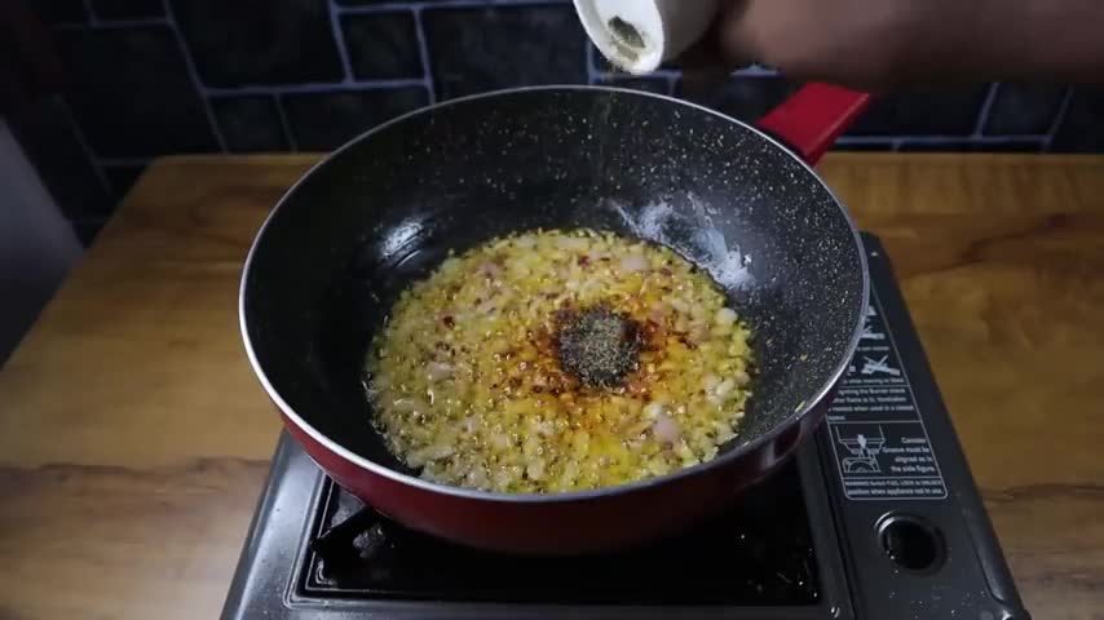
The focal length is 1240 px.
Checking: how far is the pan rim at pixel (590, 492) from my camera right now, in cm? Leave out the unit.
46.6

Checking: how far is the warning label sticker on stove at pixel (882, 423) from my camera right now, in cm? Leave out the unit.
58.9

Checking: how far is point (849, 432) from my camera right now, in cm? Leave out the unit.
58.5

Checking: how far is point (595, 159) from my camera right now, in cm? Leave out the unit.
71.3

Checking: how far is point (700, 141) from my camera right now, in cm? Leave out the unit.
67.8

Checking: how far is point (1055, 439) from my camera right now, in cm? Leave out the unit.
60.7

